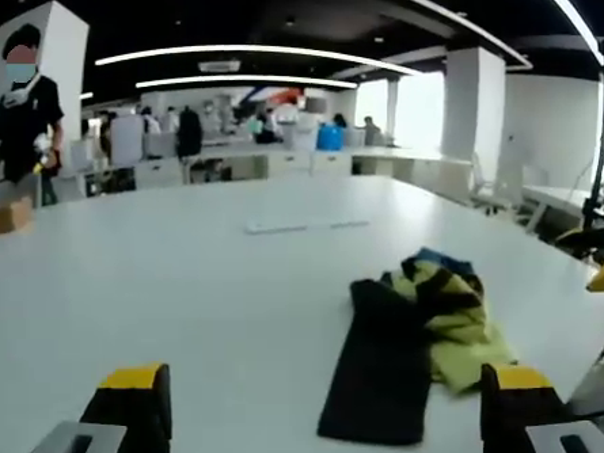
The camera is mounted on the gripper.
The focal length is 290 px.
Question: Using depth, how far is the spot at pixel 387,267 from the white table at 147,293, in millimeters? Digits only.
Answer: 397

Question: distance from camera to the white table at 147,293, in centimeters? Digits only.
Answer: 39.5

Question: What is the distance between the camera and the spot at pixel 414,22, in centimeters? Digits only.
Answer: 308.8

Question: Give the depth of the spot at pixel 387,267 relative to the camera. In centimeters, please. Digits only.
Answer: 47.2

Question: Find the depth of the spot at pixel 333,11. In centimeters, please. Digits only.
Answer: 316.0

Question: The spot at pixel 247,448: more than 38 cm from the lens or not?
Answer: no

